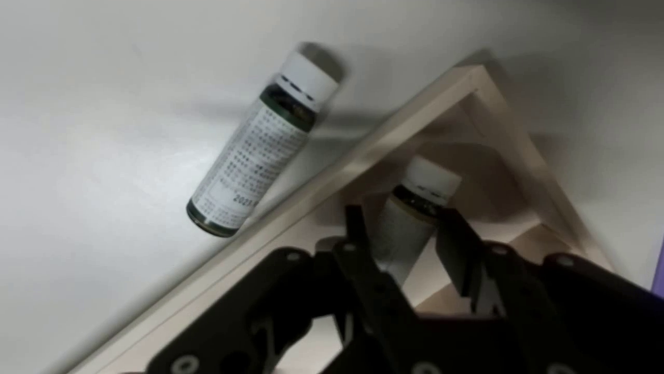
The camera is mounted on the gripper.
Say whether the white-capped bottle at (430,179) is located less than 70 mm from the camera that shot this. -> no
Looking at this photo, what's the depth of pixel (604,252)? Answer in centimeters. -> 19.2 cm
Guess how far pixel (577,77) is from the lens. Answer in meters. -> 0.165 m
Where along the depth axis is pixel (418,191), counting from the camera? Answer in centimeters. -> 14.9 cm
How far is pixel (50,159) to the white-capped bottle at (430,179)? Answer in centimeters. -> 15.9 cm
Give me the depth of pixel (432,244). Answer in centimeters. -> 18.1 cm
